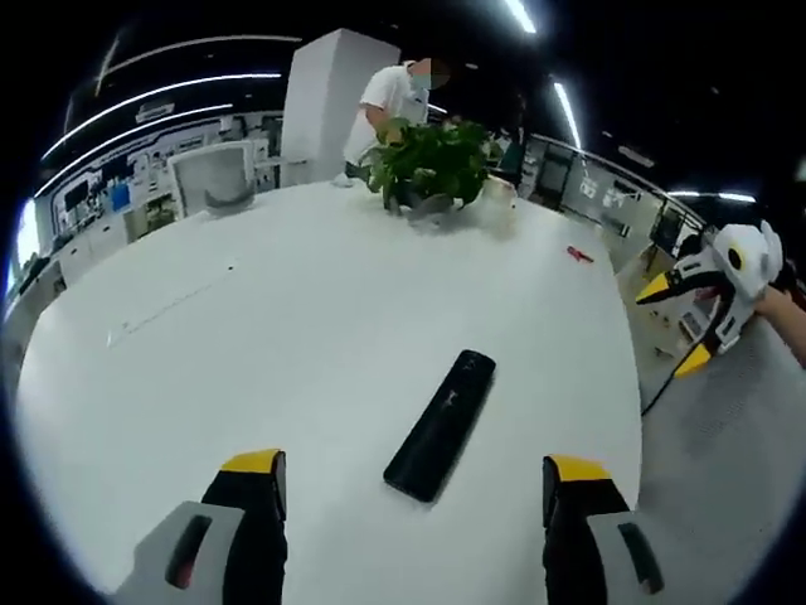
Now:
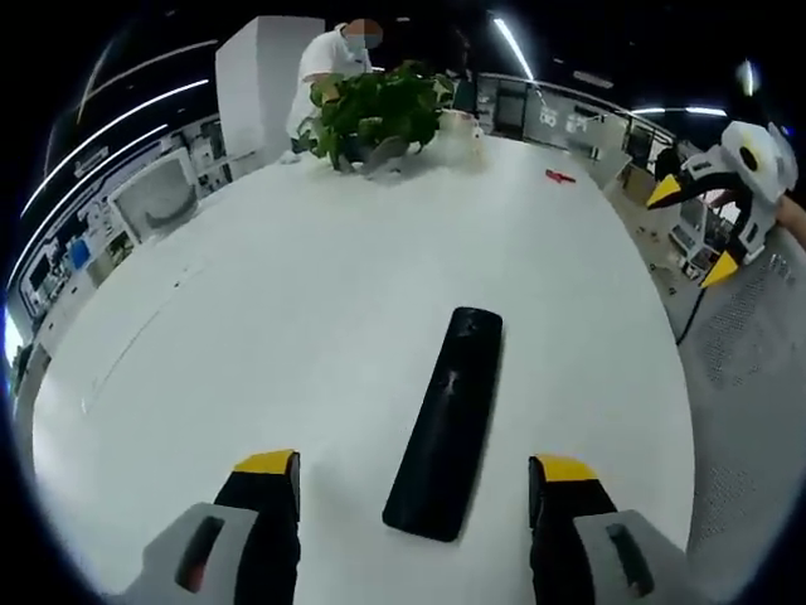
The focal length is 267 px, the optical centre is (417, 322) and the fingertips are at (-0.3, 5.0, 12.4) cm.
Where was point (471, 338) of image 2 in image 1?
[470, 372]
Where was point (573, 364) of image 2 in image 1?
[545, 409]
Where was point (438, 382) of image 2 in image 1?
[441, 396]
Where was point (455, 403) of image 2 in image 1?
[449, 413]
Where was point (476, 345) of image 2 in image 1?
[472, 378]
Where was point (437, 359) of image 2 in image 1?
[442, 381]
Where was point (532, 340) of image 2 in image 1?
[516, 385]
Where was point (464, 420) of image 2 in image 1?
[453, 424]
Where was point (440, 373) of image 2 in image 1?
[443, 390]
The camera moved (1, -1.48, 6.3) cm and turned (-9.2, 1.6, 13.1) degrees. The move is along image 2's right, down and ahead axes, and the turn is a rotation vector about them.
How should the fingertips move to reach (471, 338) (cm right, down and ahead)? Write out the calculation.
Same point in image 1: (470, 372)
Lens distortion: small
Corrected for the turn = (470, 372) rotated by (9.2, -1.6, -13.1) degrees = (467, 317)
Shift in y = 317 − 338 = -21 px
Pixels from centre = 317 − 322 = -5 px
Depth = (focal length × move down − pixels from centre × move ahead) ÷ shift = (267 × (-1.48) − (-5) × 6.3) ÷ (-21) = (-395.16 − (-31.5)) ÷ (-21) = -363.66 ÷ (-21) = 17.3 cm
Right of the camera = (x − centre x) × depth ÷ focal length = (471 − 417) × 17.3 ÷ 267 = 3.5 cm
Down from the camera = (y − centre y) × depth ÷ focal length = (338 − 322) × 17.3 ÷ 267 = 1.0 cm
From the fingertips = (right, down, depth) − fingertips = (3.5, 1.0, 17.3) − (-0.3, 5.0, 12.4) = (3.8, -4.0, 4.9) cm
Would the fingertips close on that exact spot? no
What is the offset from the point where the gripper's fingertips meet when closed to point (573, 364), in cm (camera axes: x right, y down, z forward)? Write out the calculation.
Same point in image 1: (545, 409)
Lens distortion: large, but it has little effect on this depth
Corrected for the turn = (545, 409) rotated by (9.2, -1.6, -13.1) degrees = (543, 334)
Shift in x = 543 − 573 = -30 px
Pixels from centre = 543 − 417 = 126 px
Depth = (focal length × move right − pixels from centre × move ahead) ÷ shift = (267 × 1 − 126 × 6.3) ÷ (-30) = (267 − 793.8) ÷ (-30) = -526.8 ÷ (-30) = 17.6 cm
Right of the camera ≈ 11.9 cm
Down from the camera ≈ 3.2 cm
From the fingertips = (right, down, depth) − fingertips = (11.9, 3.2, 17.6) − (-0.3, 5.0, 12.4) = (12.2, -1.8, 5.2) cm
Would the fingertips close on that exact spot? no
